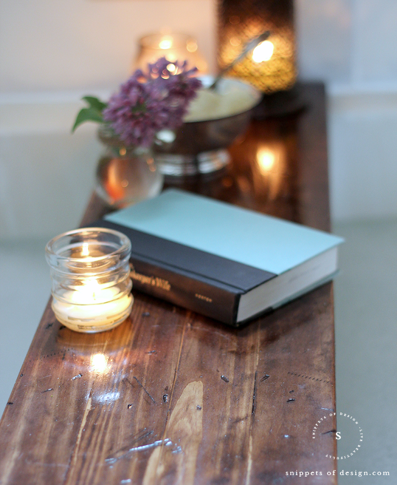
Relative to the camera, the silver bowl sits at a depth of 956 millimeters.
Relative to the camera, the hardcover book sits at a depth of 744 millimeters.
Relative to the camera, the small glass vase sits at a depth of 884 millimeters.
